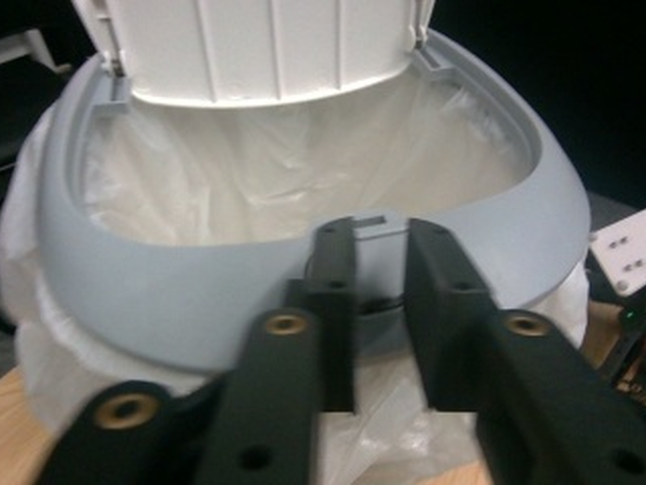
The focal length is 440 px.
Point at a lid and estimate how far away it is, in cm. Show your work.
Location: (206, 53)
Edge pixels: (101, 53), (406, 53)
Apparent size = 406 - 101 = 305 px
Physical size: about 14.6 cm
Depth = focal length * physical size / apparent size = 440 * 14.6 / 305 = 21.1 cm
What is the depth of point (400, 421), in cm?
13.0
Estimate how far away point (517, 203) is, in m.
0.137
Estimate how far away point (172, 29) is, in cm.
19.5
